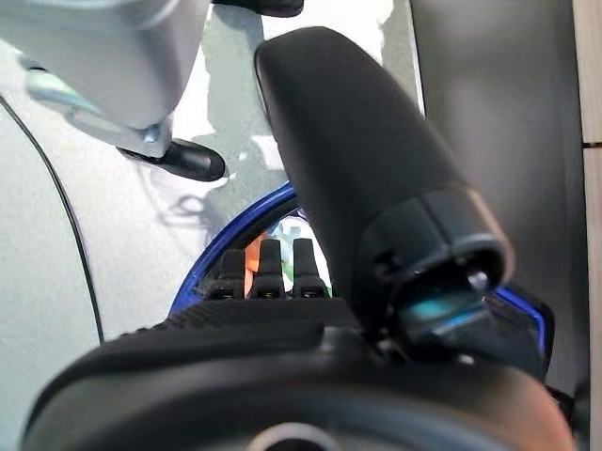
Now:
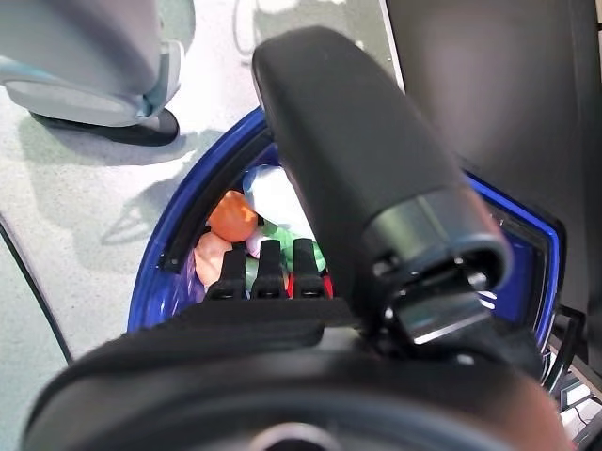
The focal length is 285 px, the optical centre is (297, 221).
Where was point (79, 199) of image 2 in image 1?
[137, 216]
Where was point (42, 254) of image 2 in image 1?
[101, 256]
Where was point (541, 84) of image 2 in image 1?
[541, 177]
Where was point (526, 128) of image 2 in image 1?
[529, 211]
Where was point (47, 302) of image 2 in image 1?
[96, 295]
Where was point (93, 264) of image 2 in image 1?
[138, 270]
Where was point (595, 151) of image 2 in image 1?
[582, 247]
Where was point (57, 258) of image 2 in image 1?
[111, 261]
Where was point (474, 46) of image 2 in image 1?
[490, 130]
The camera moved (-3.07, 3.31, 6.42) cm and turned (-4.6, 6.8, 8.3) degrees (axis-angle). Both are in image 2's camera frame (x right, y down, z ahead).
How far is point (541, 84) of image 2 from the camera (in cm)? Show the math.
In image 1: (541, 177)
Lens distortion: small
Corrected for the turn = (541, 177) rotated by (4.6, -6.8, -8.3) degrees = (482, 128)
Disparity in x = 482 − 541 = -59 px
Pixels from centre = 482 − 297 = 185 px
Depth = (focal length × move right − pixels from centre × move ahead) / disparity = (285 × (-3.07) − 185 × 6.42) / (-59) = (-874.95 − 1187.7) / (-59) = -2062.65 / (-59) = 35.0 cm
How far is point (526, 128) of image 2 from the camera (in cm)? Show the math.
In image 1: (529, 211)
Lens distortion: small
Corrected for the turn = (529, 211) rotated by (4.6, -6.8, -8.3) degrees = (474, 161)
Disparity in x = 474 − 526 = -52 px
Pixels from centre = 474 − 297 = 177 px
Depth = (focal length × move right − pixels from centre × move ahead) / disparity = (285 × (-3.07) − 177 × 6.42) / (-52) = (-874.95 − 1136.34) / (-52) = -2011.29 / (-52) = 38.7 cm
